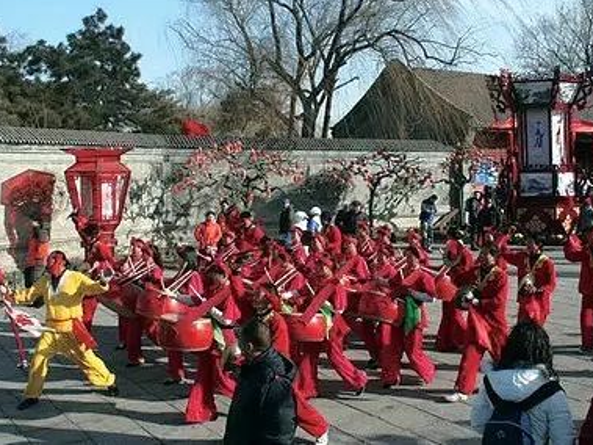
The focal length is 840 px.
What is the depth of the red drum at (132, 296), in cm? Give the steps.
Endpoints: (137, 285), (129, 310)
True size ≈ 27.5 cm
Apparent size = √((137 - 129)² + (310 - 285)²) = 26 px
Distance = focal length × true size / apparent size = 840 × 27.5 / 26 = 888.5 cm
